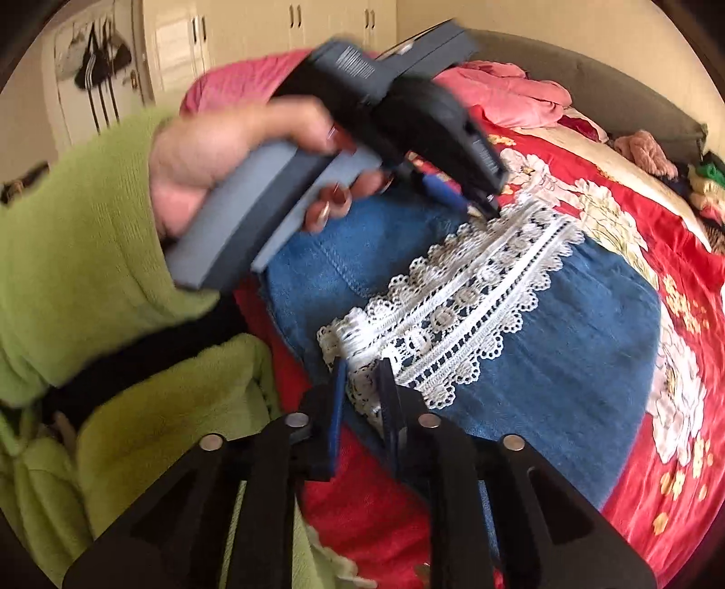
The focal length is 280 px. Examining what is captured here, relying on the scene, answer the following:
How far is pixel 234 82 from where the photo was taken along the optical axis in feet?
1.369

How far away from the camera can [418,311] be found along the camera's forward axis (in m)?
0.152

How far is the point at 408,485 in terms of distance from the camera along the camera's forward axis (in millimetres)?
112

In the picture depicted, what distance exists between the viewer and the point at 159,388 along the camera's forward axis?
0.330ft

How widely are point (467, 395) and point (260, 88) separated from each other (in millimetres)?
640

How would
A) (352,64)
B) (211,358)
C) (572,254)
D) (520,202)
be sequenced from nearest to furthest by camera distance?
(352,64) → (211,358) → (572,254) → (520,202)

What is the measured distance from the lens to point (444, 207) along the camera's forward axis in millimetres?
215

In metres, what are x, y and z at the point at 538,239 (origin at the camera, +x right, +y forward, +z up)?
(0.124, 0.162, 0.040)

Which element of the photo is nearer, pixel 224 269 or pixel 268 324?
pixel 224 269

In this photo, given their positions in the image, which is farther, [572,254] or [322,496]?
[572,254]

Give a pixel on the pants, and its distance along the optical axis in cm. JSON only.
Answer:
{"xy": [567, 345], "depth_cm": 12.7}

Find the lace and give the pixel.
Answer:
[453, 313]

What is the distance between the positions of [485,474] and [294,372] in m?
0.123

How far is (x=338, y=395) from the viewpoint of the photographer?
9.4cm

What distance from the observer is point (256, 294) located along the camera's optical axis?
7.80 inches

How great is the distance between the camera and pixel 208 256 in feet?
0.365

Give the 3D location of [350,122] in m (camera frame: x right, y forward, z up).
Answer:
(-0.004, 0.104, 0.076)

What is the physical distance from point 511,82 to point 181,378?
1541mm

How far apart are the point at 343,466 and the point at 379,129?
0.550 ft
